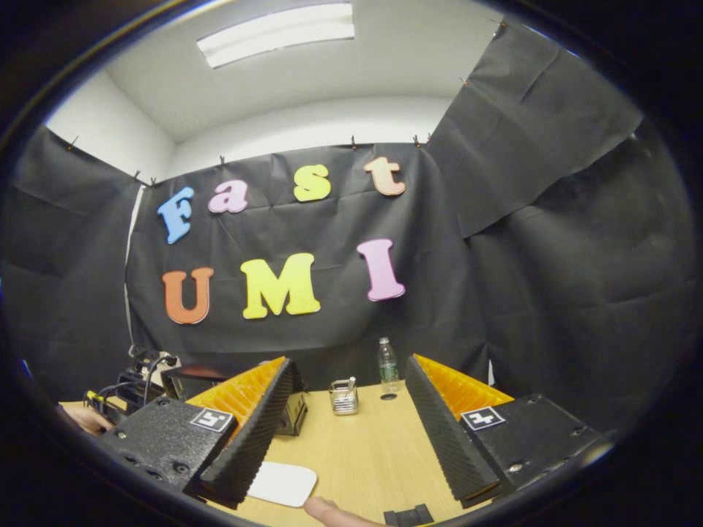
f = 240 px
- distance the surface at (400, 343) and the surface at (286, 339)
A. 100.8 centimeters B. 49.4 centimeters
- B. 49.4 centimeters
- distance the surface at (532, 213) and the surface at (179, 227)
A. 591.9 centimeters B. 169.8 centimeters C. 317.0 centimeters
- B. 169.8 centimeters
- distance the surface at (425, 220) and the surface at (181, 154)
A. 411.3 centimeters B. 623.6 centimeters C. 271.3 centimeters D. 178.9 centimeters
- C. 271.3 centimeters
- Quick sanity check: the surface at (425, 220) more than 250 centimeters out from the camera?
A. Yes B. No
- B. No
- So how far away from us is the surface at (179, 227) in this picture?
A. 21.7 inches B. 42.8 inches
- B. 42.8 inches
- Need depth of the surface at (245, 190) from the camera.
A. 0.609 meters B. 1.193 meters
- B. 1.193 meters
